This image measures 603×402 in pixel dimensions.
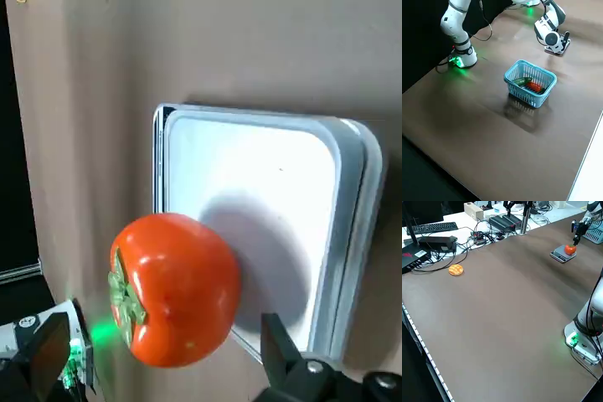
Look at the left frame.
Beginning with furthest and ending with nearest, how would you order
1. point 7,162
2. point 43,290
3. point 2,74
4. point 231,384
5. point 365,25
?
1. point 43,290
2. point 7,162
3. point 2,74
4. point 231,384
5. point 365,25

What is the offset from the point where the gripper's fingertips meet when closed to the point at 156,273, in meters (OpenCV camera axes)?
(-0.007, -0.019, 0.008)

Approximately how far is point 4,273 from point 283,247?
1.576 m

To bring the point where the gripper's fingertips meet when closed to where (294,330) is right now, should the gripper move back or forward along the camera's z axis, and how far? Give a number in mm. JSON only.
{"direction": "forward", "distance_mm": 21}

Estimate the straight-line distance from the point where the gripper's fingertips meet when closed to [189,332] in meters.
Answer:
0.019

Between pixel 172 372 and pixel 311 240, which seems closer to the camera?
pixel 311 240

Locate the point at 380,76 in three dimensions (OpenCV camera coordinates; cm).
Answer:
(8.3, -5.7, 15.3)

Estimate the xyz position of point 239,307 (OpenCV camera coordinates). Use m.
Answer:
(0.024, 0.067, 0.207)

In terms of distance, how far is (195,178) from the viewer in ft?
0.733

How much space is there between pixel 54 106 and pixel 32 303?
97.3 cm

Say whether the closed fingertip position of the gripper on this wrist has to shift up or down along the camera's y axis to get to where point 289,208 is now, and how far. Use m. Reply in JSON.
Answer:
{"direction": "up", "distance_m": 0.052}

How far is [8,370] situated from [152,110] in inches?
11.14

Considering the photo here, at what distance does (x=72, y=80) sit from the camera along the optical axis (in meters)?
0.556

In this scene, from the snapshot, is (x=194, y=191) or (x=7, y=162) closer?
(x=194, y=191)

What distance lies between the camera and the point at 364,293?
0.577 feet

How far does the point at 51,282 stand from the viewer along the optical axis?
118.8 cm

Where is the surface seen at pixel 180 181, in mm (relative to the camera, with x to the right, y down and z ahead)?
(-15, -14, 240)

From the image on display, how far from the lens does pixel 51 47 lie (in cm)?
64.0

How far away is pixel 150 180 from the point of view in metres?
0.368

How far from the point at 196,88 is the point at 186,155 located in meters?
0.074

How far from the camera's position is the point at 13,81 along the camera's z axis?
1.154m

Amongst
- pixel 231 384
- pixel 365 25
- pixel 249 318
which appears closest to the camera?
pixel 365 25

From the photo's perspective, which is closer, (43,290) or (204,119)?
(204,119)

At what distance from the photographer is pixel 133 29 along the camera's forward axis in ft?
1.121

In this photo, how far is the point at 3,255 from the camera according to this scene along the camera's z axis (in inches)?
54.55

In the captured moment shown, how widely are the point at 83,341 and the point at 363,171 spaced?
82.5cm

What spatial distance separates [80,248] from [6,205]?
0.821 m
